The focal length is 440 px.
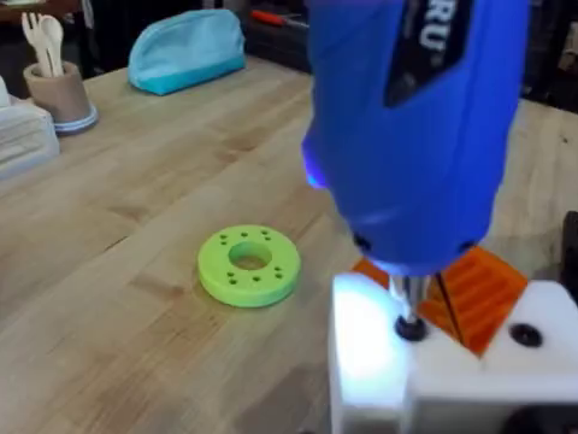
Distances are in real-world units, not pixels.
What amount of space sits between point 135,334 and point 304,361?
0.128 m

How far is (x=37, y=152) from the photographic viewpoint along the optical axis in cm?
50.1

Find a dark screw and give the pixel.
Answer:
[411,328]

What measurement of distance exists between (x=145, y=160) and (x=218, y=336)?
272mm

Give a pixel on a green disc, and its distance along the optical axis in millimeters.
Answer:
[248,265], 400 millimeters

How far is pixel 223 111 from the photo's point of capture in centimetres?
65.7

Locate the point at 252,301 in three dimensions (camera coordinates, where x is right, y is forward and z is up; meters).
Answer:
(-0.030, 0.358, -0.069)

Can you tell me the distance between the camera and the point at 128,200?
18.25 inches

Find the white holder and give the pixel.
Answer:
(436, 361)

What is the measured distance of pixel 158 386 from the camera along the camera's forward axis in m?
0.303

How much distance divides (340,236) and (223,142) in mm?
225

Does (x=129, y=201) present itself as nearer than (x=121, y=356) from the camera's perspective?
No

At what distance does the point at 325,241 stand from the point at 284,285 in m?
0.092

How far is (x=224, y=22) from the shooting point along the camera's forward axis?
736 mm

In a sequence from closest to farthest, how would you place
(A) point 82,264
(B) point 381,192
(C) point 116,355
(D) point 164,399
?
(B) point 381,192
(D) point 164,399
(C) point 116,355
(A) point 82,264

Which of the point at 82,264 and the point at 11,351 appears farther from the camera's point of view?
the point at 82,264

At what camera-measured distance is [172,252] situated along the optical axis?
16.09 inches

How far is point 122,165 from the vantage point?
20.32 inches

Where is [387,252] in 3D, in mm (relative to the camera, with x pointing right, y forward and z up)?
(22, 95, -8)

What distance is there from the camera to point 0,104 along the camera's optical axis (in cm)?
48.3
